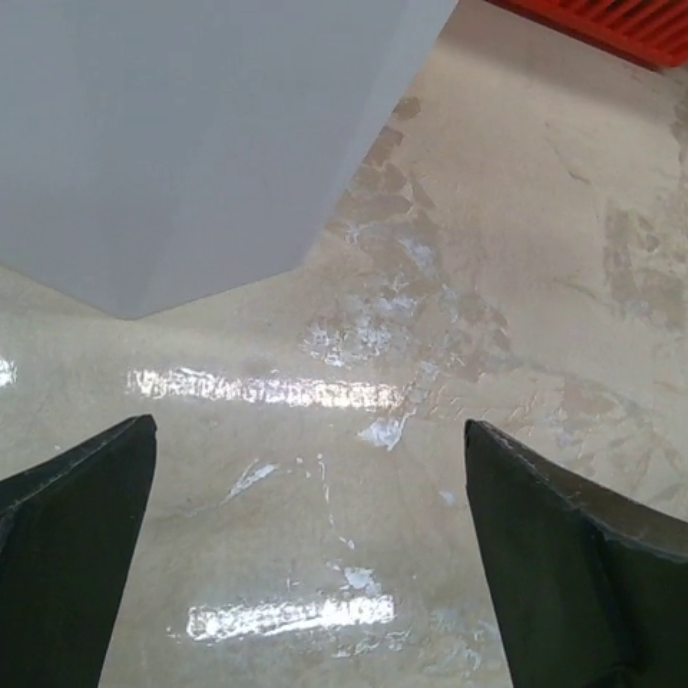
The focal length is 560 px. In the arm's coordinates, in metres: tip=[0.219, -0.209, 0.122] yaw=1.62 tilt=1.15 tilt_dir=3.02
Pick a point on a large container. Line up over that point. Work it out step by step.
Large container: pixel (149, 156)
Spot straight below the gripper: (229, 467)
Gap right in the image: about -0.046 m
Gap up in the image: about 0.076 m
Image right, in the arm's axes = (cos(yaw), sin(yaw)) = (cos(1.62), sin(1.62)) = (-0.049, 0.999)
Image up, in the arm's axes = (-sin(yaw), cos(yaw)) = (-0.999, -0.049)
Move = gap right * image right + gap up * image up = -0.046 * (-0.049, 0.999) + 0.076 * (-0.999, -0.049) = (-0.074, -0.050) m
Goal = tip + move = (0.219, -0.209) + (-0.074, -0.050) = (0.145, -0.259) m
Length of the move = sqrt((-0.074)^2 + (-0.050)^2) = 0.089 m
Lined up to begin with (within 0.02 m)? 0.089 >= 0.02, so no
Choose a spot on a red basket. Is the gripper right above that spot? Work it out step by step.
Red basket: pixel (660, 32)
Spot straight below the gripper: (229, 467)
Gap right in the image: about 0.271 m
Gap up in the image: about 0.295 m
Image right, in the arm's axes = (cos(yaw), sin(yaw)) = (cos(1.62), sin(1.62)) = (-0.049, 0.999)
Image up, in the arm's axes = (-sin(yaw), cos(yaw)) = (-0.999, -0.049)
Move = gap right * image right + gap up * image up = 0.271 * (-0.049, 0.999) + 0.295 * (-0.999, -0.049) = (-0.308, 0.256) m
Goal = tip + move = (0.219, -0.209) + (-0.308, 0.256) = (-0.089, 0.047) m
Length of the move = sqrt((-0.308)^2 + 0.256^2) = 0.400 m
Lined up (within 0.02 m)? 0.400 >= 0.02, so no
